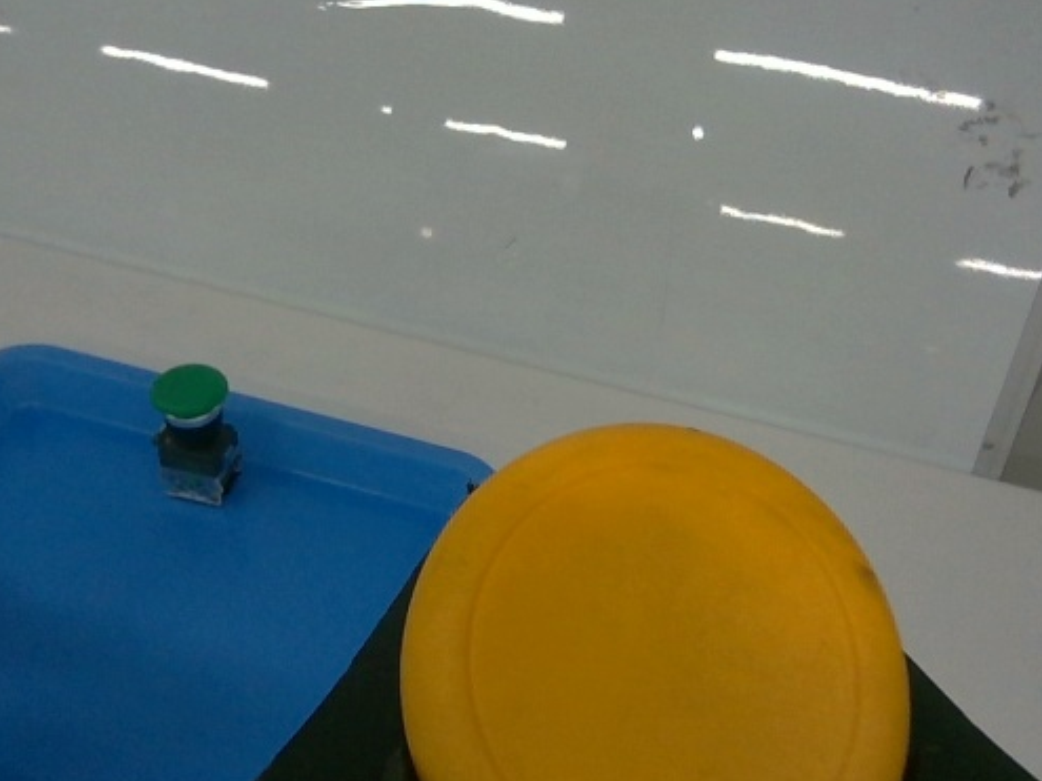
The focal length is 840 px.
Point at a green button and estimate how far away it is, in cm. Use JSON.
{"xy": [186, 392], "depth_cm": 42.9}
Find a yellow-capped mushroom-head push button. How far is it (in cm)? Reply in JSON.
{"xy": [649, 634], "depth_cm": 6.7}
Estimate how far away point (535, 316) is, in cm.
61.7
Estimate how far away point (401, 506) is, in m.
0.48
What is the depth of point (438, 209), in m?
0.61
